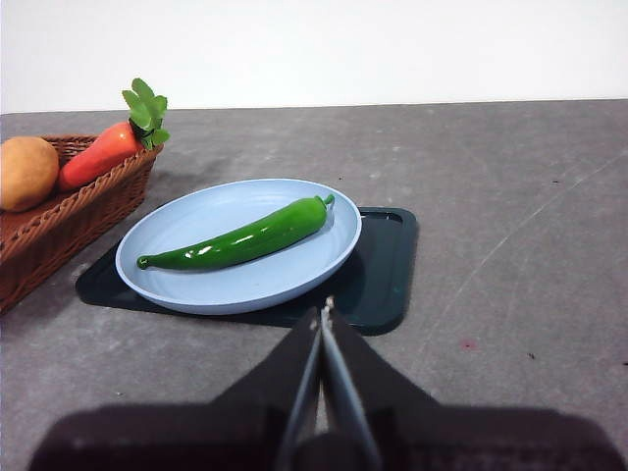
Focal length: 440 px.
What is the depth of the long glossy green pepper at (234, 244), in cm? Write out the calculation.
Physical span ≈ 13.8 cm
Edge pixels: (168, 268), (326, 211)
Span in the image = √((326 - 168)² + (268 - 211)²) = 168 px
Depth = focal length · physical span / span in the image = 440 · 13.8 / 168 = 36.1 cm
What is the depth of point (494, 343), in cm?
27.8
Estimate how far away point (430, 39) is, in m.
0.654
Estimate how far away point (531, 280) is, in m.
0.324
